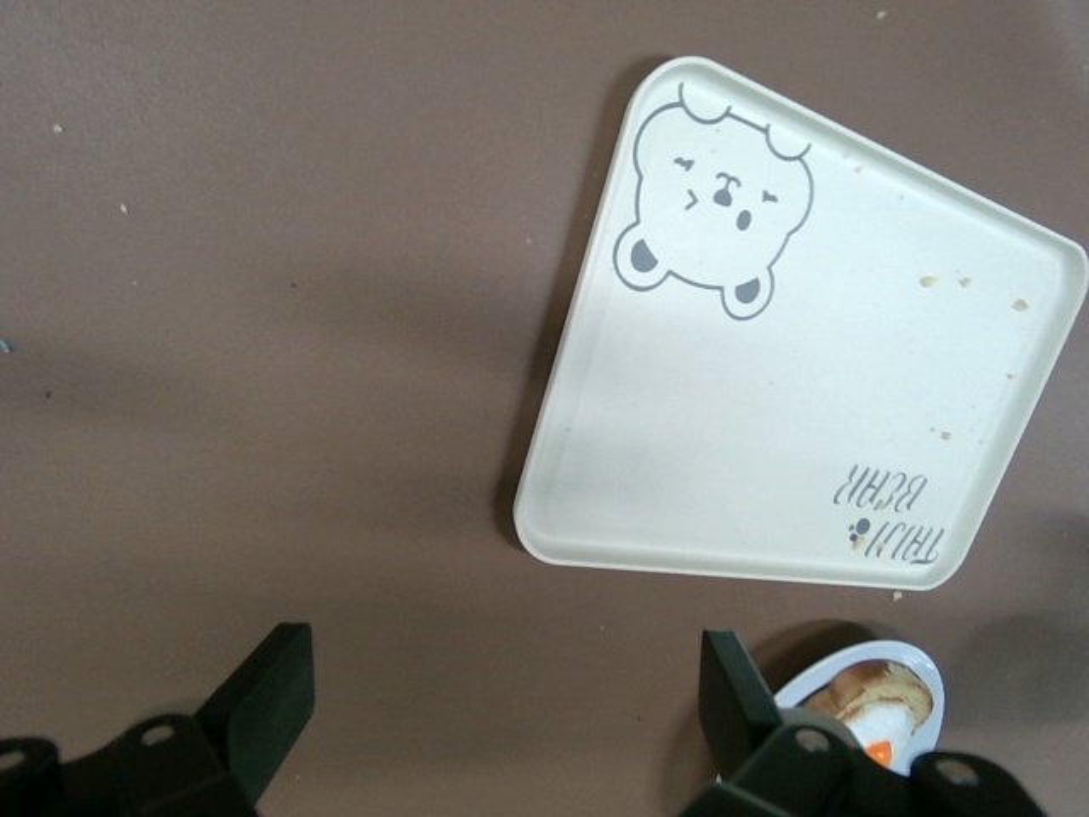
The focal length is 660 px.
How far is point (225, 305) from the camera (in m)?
0.28
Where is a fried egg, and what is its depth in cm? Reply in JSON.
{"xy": [877, 708], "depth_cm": 45.4}
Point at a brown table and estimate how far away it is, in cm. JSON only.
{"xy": [256, 341], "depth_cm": 28.7}
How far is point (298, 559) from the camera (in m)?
0.32
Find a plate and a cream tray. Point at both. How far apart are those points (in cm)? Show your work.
Plate: pixel (849, 657), depth ≈ 45.4 cm
Cream tray: pixel (802, 428), depth ≈ 41.3 cm
Gap in the image plane ≈ 16.8 cm
Depth gap = 45.4 − 41.3 = 4.1 cm
Total distance = √(gap in the image plane² + depth gap²) = √(16.8² + 4.1²) = 17.3 cm
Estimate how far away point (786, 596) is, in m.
0.46
